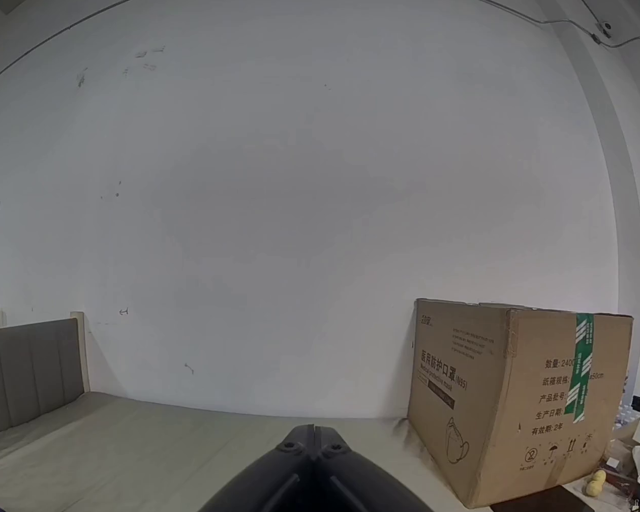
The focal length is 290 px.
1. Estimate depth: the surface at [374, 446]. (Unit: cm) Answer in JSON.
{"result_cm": 79.2}
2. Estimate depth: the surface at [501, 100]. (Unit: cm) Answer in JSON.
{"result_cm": 122.0}
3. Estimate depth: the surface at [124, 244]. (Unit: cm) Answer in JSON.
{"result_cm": 110.9}
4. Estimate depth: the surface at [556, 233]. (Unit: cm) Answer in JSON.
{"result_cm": 114.4}
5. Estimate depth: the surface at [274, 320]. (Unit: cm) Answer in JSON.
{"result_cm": 108.4}
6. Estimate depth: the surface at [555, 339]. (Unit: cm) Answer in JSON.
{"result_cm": 49.0}
